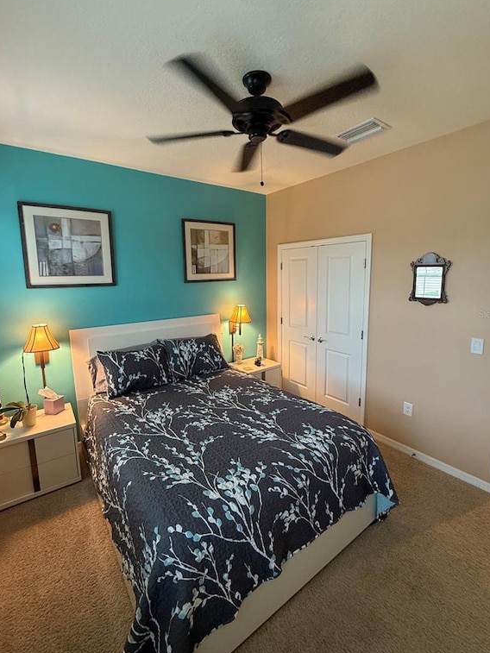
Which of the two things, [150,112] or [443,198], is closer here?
[150,112]

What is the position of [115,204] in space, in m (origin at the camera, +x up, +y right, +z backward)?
(1.19, -1.25, -2.94)

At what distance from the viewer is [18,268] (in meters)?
2.55

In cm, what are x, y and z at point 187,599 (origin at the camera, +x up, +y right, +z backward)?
(-102, -21, -121)

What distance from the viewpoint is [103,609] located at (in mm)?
1629

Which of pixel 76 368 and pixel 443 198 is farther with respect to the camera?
pixel 76 368

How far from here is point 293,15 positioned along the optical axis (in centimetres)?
125

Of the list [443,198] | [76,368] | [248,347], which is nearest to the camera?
[443,198]

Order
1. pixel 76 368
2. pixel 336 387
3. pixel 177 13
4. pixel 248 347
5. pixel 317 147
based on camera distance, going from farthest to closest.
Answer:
pixel 248 347 → pixel 336 387 → pixel 76 368 → pixel 317 147 → pixel 177 13

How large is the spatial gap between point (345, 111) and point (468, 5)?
0.83m

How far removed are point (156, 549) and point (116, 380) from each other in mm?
1587

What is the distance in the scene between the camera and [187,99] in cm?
183

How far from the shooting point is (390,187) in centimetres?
273

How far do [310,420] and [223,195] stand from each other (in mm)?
2772

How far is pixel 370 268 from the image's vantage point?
117 inches

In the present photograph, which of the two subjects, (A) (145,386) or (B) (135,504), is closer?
(B) (135,504)

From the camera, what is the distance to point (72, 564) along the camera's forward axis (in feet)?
6.14

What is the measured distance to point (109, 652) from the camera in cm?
146

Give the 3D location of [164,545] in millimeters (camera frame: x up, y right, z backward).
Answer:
(-871, -322, -1278)

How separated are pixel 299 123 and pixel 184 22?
42.5 inches

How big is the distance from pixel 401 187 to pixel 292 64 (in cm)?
158

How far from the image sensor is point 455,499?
2.34m

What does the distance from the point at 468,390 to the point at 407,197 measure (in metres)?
1.66
